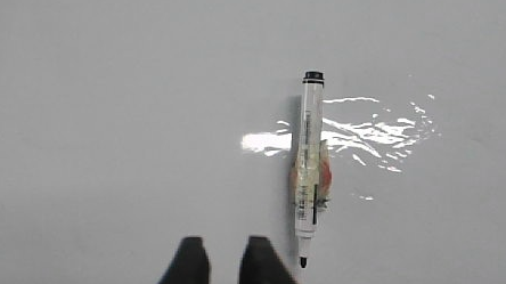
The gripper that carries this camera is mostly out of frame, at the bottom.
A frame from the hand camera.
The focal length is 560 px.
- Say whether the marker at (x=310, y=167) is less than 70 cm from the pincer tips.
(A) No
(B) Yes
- B
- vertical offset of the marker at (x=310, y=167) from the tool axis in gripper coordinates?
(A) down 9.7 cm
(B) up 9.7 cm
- A
